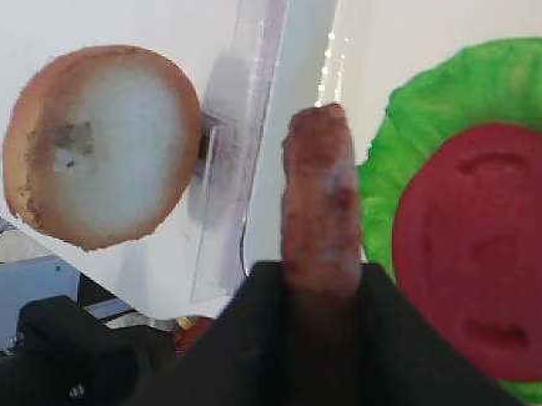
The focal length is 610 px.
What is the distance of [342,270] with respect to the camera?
10.5 centimetres

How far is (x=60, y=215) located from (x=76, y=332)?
6.51 inches

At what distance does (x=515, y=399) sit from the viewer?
0.072m

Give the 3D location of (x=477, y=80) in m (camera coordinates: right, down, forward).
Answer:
(0.072, -0.042, 0.205)

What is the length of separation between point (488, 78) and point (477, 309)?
79 millimetres

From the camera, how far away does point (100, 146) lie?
268 mm

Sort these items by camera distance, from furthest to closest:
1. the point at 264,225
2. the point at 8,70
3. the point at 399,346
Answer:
the point at 8,70, the point at 264,225, the point at 399,346

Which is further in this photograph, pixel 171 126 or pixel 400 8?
pixel 171 126

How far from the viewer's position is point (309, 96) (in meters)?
0.271

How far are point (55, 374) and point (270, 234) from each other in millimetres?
200

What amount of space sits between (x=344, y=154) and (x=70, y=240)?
0.189 m

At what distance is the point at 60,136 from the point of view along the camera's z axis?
0.253 meters

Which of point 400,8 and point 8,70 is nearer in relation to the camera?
point 400,8

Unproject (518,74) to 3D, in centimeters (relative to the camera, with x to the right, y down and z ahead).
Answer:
(8.2, -4.3, 19.6)

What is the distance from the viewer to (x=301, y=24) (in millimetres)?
257

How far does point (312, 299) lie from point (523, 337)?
11.8cm

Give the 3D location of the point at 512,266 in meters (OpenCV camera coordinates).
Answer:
(0.078, 0.021, 0.194)

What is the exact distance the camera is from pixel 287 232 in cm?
10.9

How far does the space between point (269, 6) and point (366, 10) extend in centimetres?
5.0

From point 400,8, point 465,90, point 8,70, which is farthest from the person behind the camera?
point 8,70

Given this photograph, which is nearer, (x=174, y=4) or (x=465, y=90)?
(x=465, y=90)

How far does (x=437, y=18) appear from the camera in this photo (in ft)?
0.769

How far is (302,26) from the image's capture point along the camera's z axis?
257 millimetres
